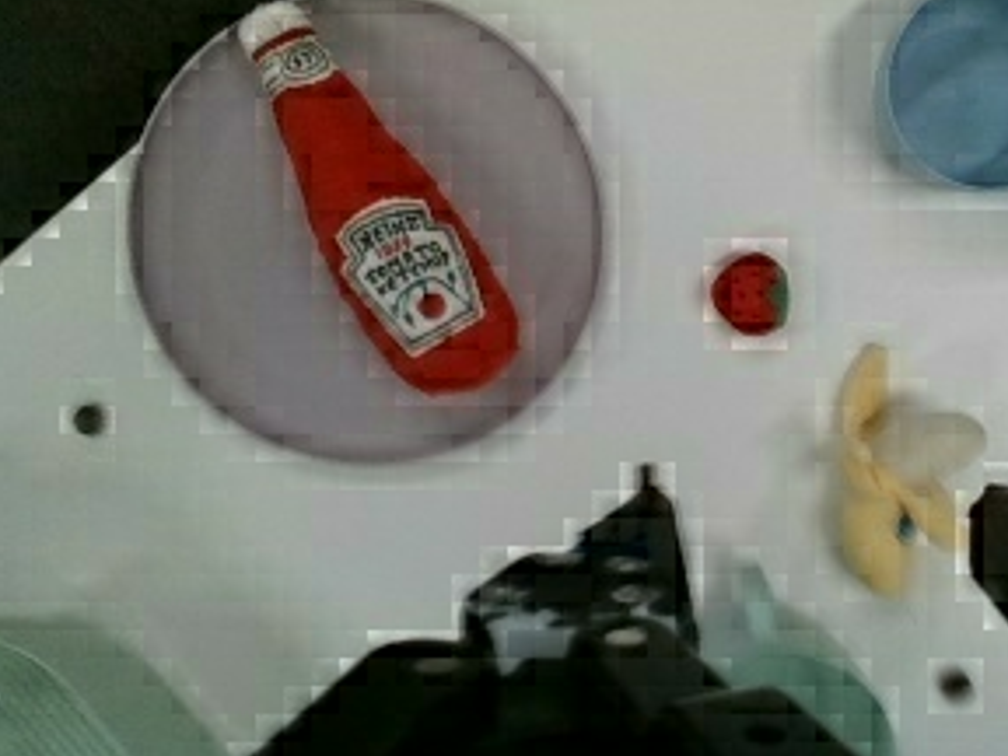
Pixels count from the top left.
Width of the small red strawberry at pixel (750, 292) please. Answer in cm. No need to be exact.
4 centimetres
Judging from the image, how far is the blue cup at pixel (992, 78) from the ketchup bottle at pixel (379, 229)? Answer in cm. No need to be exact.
34 centimetres
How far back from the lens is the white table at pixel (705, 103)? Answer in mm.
596 millimetres
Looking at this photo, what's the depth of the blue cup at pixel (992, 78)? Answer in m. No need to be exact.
0.59 metres
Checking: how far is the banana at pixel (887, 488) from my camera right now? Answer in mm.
578 millimetres
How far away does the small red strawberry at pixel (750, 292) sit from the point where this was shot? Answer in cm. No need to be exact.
59 centimetres
